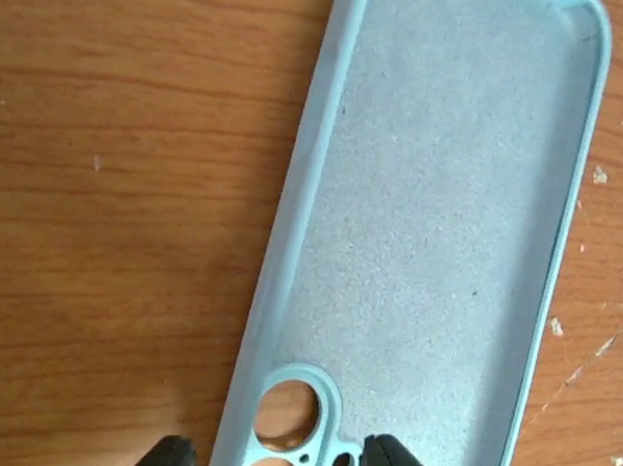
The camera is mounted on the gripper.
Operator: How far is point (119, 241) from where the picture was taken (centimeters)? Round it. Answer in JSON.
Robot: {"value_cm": 10}
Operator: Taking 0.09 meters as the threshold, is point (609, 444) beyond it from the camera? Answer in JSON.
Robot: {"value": true}
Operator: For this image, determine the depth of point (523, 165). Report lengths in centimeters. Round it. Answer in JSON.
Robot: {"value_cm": 14}
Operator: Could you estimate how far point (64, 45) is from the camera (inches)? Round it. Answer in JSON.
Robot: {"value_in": 4}
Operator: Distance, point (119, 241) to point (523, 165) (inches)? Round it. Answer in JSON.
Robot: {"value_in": 4}
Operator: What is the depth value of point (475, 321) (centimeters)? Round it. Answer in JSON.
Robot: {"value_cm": 14}
